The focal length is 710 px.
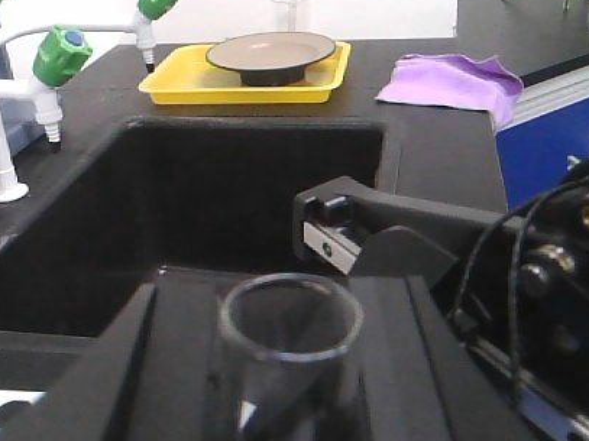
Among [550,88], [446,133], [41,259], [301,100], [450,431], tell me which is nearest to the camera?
[450,431]

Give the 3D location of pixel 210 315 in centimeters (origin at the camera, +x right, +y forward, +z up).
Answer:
(-1.3, 10.8, -1.4)

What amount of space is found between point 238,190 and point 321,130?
0.159 meters

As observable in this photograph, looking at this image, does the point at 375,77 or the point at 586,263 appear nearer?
the point at 586,263

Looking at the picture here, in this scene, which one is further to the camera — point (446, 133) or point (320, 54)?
point (320, 54)

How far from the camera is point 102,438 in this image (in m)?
0.081

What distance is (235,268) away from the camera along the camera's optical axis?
1.108 m

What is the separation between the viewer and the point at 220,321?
106 millimetres

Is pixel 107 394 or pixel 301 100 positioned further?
pixel 301 100

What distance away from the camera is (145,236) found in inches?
42.99

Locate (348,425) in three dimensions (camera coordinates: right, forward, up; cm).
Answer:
(0.7, 9.4, -2.6)

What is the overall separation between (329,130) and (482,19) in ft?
2.081

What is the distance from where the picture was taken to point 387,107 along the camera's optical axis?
104.8cm

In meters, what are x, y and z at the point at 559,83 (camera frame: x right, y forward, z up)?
(0.478, 1.281, 0.249)

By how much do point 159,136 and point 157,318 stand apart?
3.195 ft

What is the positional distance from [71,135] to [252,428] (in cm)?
99.5

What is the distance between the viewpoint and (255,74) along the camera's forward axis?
111.5 cm

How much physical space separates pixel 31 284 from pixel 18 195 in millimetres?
122

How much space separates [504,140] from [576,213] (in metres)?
1.109

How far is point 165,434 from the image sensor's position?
8.9 centimetres

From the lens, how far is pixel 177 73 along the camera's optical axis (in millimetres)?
1190

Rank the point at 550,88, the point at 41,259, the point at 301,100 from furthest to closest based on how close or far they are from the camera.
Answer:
the point at 550,88
the point at 301,100
the point at 41,259

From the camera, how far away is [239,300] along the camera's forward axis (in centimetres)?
11.0
